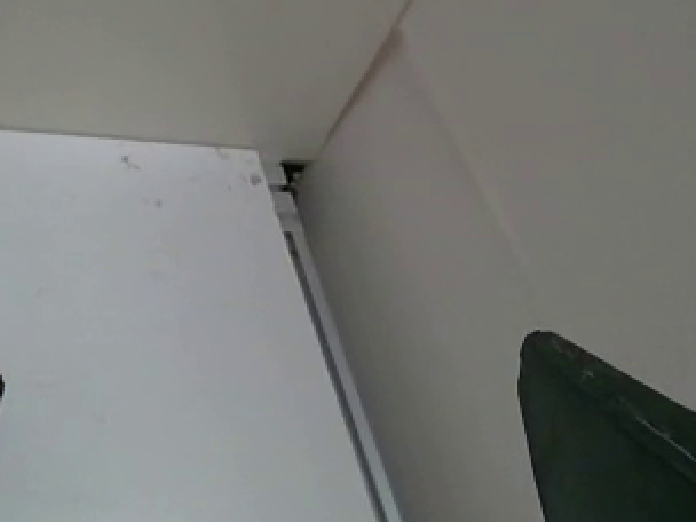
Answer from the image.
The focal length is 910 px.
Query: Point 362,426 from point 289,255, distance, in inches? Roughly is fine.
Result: Approximately 5 in.
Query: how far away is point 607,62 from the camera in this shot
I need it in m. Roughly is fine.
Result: The depth is 0.48 m.
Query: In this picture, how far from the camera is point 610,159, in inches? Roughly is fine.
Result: Point 610,159 sits about 19 in away.
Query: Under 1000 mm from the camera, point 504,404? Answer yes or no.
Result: yes
